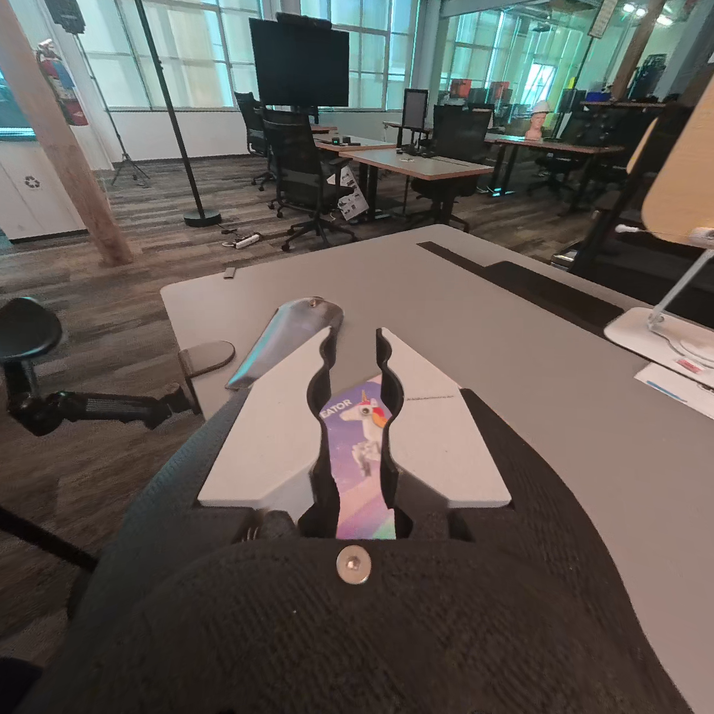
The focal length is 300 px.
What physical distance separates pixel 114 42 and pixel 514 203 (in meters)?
6.519

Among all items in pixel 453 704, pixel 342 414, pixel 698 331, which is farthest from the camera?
pixel 698 331

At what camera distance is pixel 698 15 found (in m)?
4.407

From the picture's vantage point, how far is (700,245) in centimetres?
38.6

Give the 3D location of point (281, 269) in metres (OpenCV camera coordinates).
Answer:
(-0.161, -0.187, 0.641)

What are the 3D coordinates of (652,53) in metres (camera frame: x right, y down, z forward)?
(4.517, -4.648, 4.586)

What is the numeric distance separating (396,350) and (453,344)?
37.0 cm

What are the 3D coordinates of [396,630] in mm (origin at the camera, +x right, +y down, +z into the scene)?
(6, 39, 43)

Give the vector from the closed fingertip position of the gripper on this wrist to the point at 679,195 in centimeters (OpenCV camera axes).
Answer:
(41.1, -19.2, 22.8)

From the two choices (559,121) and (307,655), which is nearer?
(307,655)

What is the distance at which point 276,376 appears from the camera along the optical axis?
0.331ft

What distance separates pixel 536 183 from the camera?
4589mm

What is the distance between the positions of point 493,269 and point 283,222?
3137mm

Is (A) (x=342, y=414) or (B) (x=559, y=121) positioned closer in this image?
(A) (x=342, y=414)

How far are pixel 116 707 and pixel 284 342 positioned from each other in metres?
0.407

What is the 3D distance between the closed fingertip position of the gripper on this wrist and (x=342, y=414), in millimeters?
159

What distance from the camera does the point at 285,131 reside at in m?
2.106

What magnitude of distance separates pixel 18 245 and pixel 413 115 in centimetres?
386.1

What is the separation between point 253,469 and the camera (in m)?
0.071

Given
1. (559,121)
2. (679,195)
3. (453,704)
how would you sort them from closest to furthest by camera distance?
(453,704) < (679,195) < (559,121)

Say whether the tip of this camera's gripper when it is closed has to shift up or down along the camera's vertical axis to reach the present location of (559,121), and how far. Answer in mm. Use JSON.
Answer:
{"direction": "up", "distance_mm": 3344}

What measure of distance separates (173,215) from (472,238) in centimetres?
378.5

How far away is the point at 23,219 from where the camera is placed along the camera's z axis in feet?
8.683

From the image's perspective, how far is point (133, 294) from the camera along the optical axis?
208.5 cm

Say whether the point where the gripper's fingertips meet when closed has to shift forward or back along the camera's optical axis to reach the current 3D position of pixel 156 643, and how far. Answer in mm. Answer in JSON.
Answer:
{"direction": "back", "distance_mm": 111}

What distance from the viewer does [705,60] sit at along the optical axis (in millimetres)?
4388
